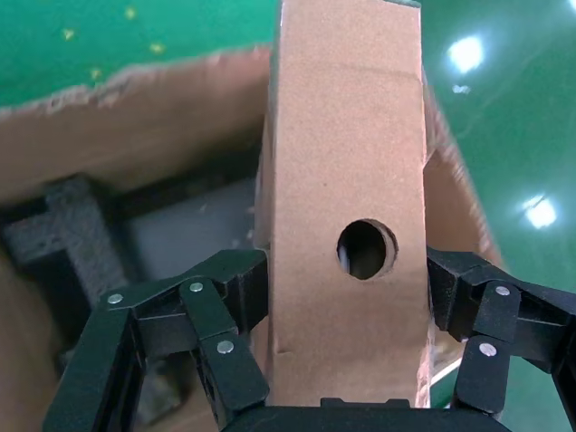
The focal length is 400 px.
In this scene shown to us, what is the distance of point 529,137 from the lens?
0.596 metres

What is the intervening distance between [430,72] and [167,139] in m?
0.394

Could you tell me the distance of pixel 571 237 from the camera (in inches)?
23.50

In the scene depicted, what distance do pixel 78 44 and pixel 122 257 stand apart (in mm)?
260

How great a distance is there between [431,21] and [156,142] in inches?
17.42

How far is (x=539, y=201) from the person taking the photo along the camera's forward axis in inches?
23.28

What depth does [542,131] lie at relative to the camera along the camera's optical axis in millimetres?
601

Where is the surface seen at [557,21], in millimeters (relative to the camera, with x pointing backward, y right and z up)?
(-620, 449, 326)

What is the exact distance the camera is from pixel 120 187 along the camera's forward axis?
500 millimetres

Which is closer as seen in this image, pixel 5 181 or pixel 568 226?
pixel 5 181

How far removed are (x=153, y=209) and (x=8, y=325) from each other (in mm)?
192

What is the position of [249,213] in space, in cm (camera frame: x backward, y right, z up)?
(-53.8, -5.0, 0.3)

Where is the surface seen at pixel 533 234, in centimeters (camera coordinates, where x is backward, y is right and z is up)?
(-58.6, 38.6, -2.8)

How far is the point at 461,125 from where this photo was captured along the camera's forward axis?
578 millimetres

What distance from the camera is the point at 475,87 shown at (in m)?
0.586

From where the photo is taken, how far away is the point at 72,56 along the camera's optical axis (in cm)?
49.0

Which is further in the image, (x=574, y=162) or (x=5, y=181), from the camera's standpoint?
(x=574, y=162)

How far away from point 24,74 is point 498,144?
639 mm

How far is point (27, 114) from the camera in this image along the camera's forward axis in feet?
1.022

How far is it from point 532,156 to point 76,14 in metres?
0.663

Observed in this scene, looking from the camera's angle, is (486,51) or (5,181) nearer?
(5,181)
